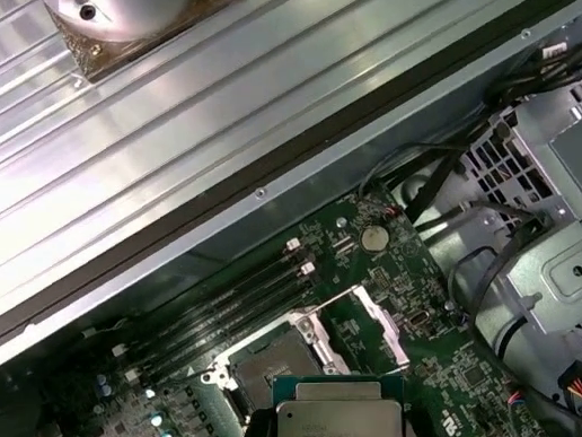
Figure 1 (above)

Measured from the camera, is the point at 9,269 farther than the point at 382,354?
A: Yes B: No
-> A
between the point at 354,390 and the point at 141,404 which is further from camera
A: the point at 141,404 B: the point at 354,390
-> A
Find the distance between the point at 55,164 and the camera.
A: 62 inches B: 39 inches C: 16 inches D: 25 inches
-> C
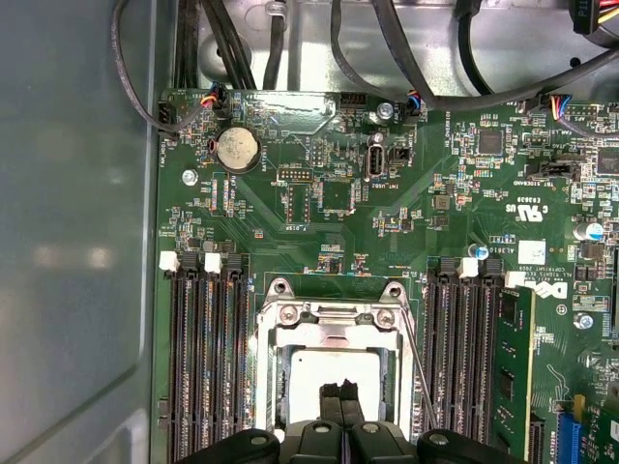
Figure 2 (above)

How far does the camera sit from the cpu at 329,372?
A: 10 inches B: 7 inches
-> B
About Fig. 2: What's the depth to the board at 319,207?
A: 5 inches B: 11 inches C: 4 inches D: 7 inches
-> D
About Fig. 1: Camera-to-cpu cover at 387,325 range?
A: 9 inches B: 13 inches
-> B
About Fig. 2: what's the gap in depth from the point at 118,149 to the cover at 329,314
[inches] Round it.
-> 1 inch
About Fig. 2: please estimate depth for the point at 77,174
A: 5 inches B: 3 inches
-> A
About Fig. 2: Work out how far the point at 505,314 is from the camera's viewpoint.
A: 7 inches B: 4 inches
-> A
